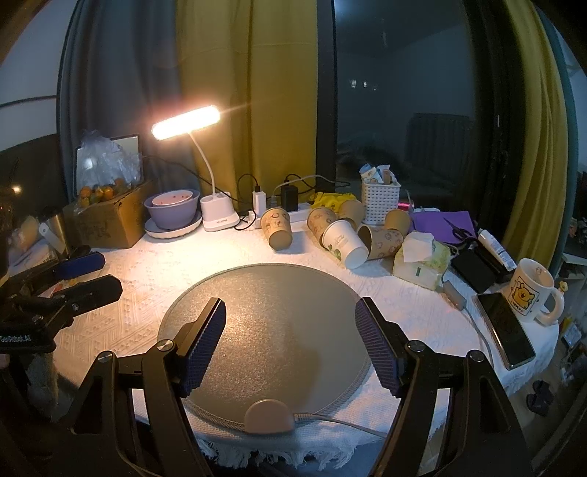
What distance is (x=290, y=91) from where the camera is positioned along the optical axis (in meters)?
0.490

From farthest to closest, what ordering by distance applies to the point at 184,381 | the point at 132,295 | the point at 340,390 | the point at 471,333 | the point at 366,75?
the point at 366,75, the point at 132,295, the point at 471,333, the point at 340,390, the point at 184,381

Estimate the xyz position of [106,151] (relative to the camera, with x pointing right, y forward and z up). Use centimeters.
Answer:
(-53.3, 45.4, 25.8)

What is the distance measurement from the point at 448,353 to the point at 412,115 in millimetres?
794

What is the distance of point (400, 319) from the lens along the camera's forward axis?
0.301 metres

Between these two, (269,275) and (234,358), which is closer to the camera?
(234,358)

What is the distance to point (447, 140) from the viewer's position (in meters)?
0.743

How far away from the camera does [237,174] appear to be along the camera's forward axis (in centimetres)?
61.4

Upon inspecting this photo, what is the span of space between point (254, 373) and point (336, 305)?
6.50 inches

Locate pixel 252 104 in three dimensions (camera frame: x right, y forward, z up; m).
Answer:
(-0.099, 0.509, 0.357)

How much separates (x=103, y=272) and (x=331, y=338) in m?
0.499

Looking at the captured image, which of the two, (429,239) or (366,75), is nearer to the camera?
(429,239)

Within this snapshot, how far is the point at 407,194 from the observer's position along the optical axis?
572 millimetres

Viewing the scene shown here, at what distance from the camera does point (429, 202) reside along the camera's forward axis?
0.854 m

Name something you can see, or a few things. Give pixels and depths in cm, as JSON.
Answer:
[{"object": "white basket", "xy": [380, 202], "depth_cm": 57.0}, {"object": "tabletop", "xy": [128, 286], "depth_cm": 36.2}, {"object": "brown cup", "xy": [277, 228], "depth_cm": 47.7}]

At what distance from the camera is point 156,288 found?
0.366 metres

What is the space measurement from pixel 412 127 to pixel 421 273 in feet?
2.060

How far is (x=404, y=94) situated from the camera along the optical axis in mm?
614
